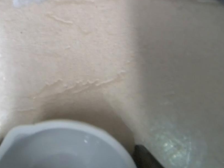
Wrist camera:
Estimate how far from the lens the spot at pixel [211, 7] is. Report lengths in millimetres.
Approximately 104 mm.
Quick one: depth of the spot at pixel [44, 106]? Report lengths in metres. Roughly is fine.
Approximately 0.09 m.
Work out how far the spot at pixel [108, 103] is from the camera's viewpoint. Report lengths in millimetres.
Approximately 102 mm.
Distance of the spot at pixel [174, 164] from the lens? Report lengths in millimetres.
Approximately 116 mm.
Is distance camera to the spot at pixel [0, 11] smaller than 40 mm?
No.
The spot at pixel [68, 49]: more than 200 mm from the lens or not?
No.
